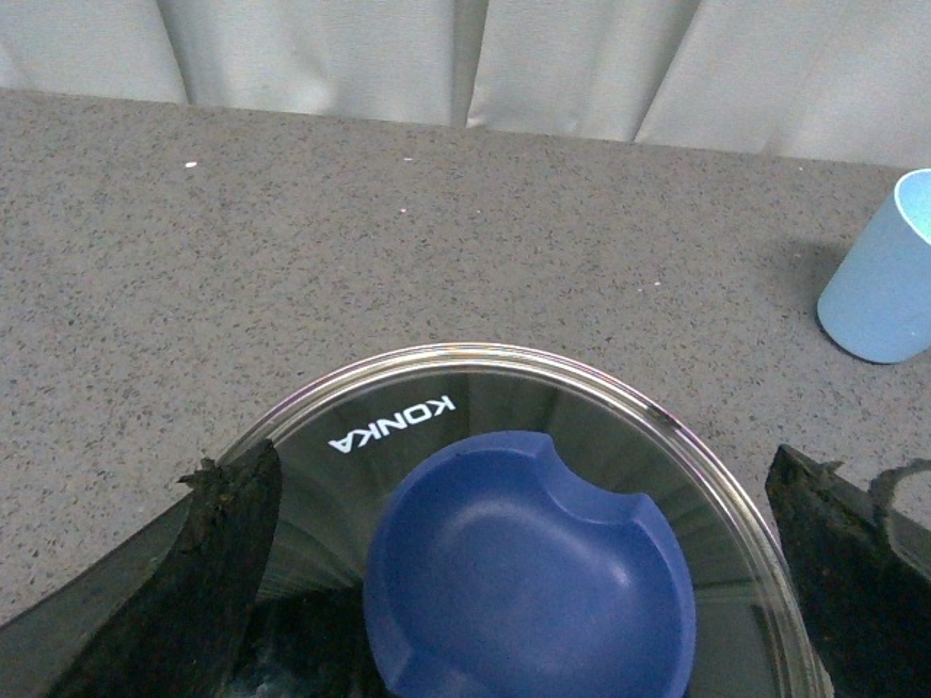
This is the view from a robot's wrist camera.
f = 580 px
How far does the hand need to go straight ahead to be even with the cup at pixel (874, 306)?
Estimated 0.193 meters.

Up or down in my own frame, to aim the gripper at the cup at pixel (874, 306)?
Shift down.

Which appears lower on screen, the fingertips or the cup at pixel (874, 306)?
In the image, the fingertips appear lower than the cup at pixel (874, 306).

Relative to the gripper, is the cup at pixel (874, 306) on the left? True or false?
False

